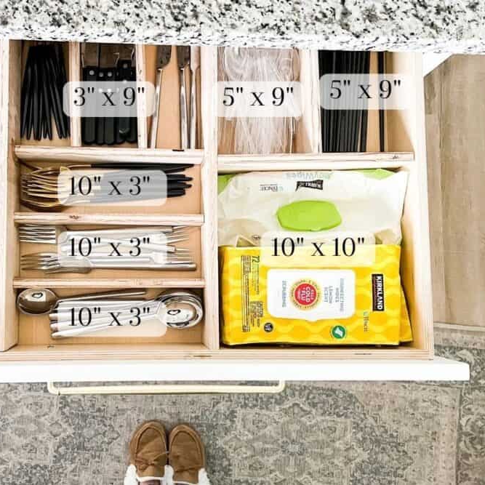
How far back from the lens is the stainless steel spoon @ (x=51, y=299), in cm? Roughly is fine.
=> 85 cm.
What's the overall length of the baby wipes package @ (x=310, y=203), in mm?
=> 250 mm.
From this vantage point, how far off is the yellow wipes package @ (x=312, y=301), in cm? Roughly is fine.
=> 78 cm.
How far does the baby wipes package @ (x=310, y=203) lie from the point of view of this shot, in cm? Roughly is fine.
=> 83 cm.
